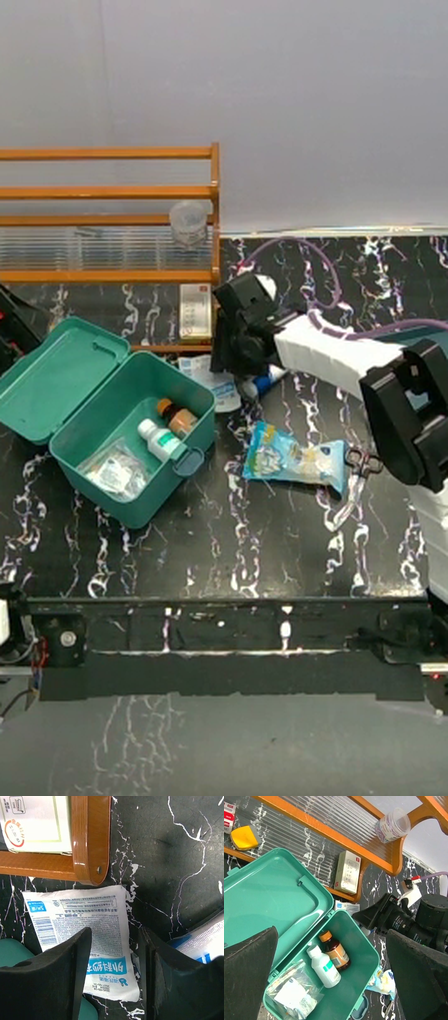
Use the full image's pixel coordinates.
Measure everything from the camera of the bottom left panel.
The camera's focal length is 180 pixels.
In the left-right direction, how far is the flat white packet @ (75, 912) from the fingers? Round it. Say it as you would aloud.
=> left three centimetres
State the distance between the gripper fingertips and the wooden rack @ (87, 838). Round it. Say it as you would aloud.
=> seven centimetres
